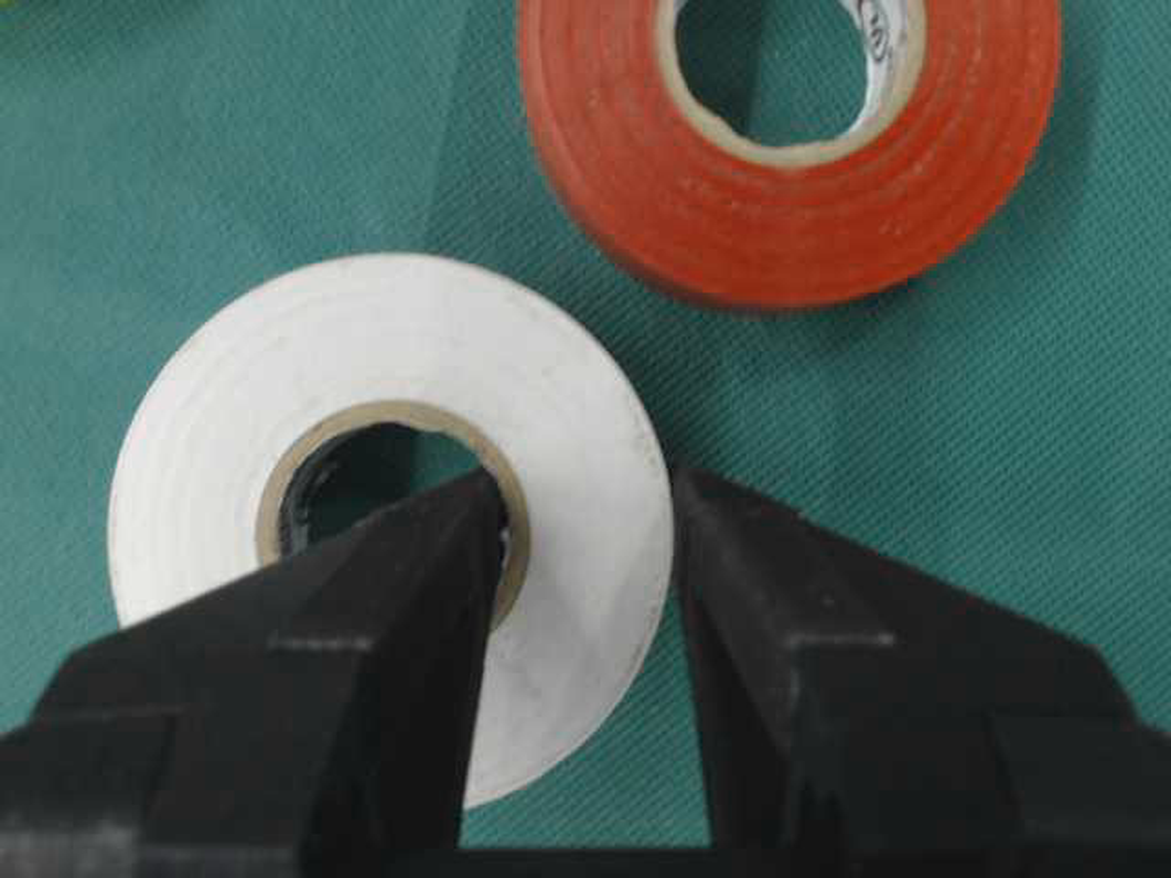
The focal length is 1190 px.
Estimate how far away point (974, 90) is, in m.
0.161
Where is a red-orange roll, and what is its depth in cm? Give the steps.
Location: (729, 220)
Edge pixels: (540, 154), (1031, 154)
Apparent size = 1031 − 540 = 491 px
True size ≈ 6.7 cm
Depth = focal length × true size / apparent size = 1190 × 6.7 / 491 = 16.2 cm
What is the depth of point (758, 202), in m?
0.161
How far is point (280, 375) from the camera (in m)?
0.150
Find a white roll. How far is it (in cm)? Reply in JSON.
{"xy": [429, 342], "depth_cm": 14.9}
